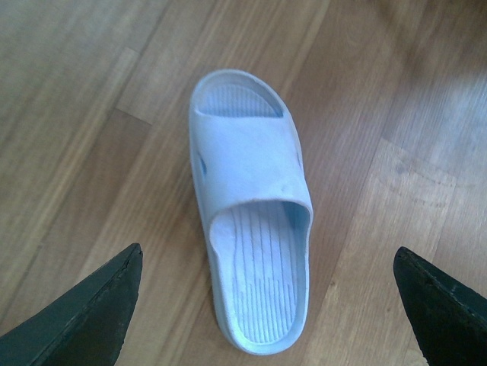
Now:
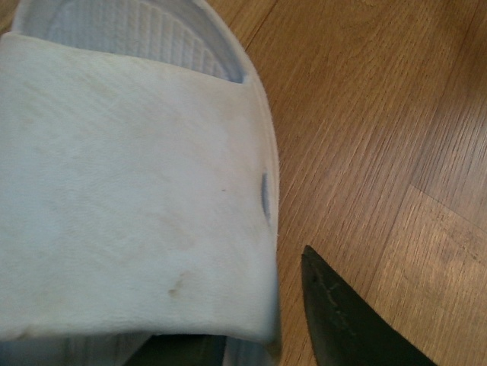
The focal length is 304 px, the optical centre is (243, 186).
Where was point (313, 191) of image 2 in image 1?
[334, 143]
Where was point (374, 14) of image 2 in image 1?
[358, 50]
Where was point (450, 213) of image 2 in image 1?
[402, 150]
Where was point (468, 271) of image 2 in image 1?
[412, 178]
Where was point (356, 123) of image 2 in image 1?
[352, 109]
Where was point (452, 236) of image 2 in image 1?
[403, 161]
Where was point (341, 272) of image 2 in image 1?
[349, 179]
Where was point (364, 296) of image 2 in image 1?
[361, 190]
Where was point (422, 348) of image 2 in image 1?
[389, 212]
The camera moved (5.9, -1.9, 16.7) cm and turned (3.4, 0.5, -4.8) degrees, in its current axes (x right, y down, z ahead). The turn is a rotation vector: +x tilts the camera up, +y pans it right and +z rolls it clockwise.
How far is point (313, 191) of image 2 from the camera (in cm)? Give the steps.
Match in image 1: (334, 143)
Lens distortion: small
Corrected for the turn = (334, 143) rotated by (-3.4, -0.5, 4.8) degrees = (333, 169)
Disparity in y = 169 - 191 = -22 px
Pixels from centre = 169 - 186 = -17 px
Depth = (focal length * move down - pixels from centre * move ahead) / disparity = (304 * (-1.9) - (-17) * 16.7) / (-22) = (-577.6 - (-283.9)) / (-22) = -293.7 / (-22) = 13.3 cm
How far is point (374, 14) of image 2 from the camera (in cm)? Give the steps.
Match in image 1: (358, 50)
Lens distortion: small
Corrected for the turn = (358, 50) rotated by (-3.4, -0.5, 4.8) degrees = (362, 81)
Disparity in y = 81 - 14 = 67 px
Pixels from centre = 81 - 186 = -105 px
Depth = (focal length * move down - pixels from centre * move ahead) / disparity = (304 * (-1.9) - (-105) * 16.7) / 67 = (-577.6 - (-1753.5)) / 67 = 1175.9 / 67 = 17.6 cm
